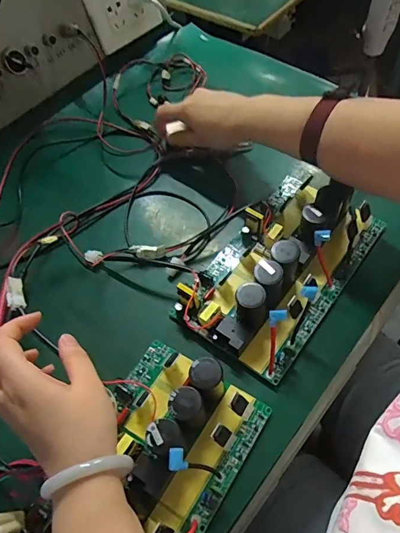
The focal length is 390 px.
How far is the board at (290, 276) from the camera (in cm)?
42.3
